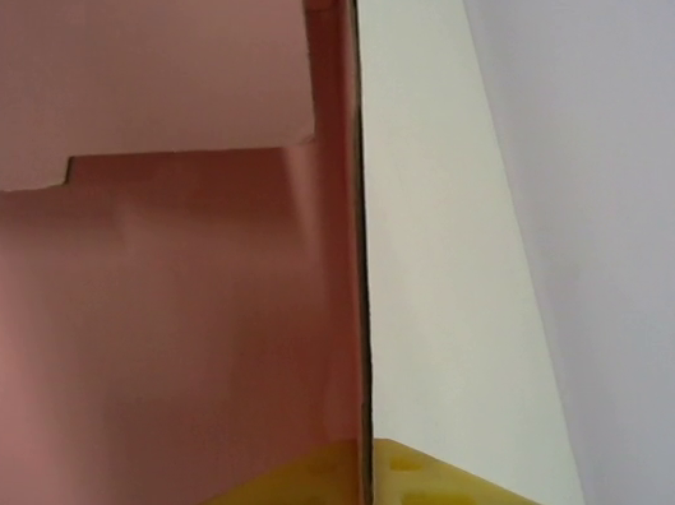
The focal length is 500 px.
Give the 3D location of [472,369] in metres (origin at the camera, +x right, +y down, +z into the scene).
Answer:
(0.095, 0.082, 0.344)

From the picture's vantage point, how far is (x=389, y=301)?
0.278 meters

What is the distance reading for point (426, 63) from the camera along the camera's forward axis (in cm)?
34.7

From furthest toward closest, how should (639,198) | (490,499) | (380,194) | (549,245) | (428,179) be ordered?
1. (549,245)
2. (639,198)
3. (428,179)
4. (380,194)
5. (490,499)

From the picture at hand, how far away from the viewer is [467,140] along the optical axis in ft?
1.256

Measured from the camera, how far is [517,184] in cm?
44.1

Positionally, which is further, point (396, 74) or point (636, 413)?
point (636, 413)

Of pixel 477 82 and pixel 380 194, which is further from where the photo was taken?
pixel 477 82

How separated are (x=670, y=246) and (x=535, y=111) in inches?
6.02

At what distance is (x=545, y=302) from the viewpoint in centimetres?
45.1

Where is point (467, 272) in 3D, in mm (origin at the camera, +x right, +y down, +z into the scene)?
(93, 14, 355)

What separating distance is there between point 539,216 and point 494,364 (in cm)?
14.6

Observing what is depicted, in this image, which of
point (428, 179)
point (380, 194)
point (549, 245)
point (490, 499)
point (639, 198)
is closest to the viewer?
point (490, 499)

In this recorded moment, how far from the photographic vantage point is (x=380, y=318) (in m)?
0.269

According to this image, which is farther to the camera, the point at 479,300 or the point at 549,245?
the point at 549,245

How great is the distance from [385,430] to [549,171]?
27.9 centimetres

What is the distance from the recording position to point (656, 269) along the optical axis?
1.275 ft

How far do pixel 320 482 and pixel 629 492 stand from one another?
0.489 metres

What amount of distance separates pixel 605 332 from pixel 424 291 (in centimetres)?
22.0

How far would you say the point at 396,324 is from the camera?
0.917ft

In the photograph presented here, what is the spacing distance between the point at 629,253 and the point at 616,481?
0.217 m

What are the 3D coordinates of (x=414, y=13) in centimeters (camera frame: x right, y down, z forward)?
(5.2, -16.3, 34.2)

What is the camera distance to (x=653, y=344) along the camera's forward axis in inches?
15.77
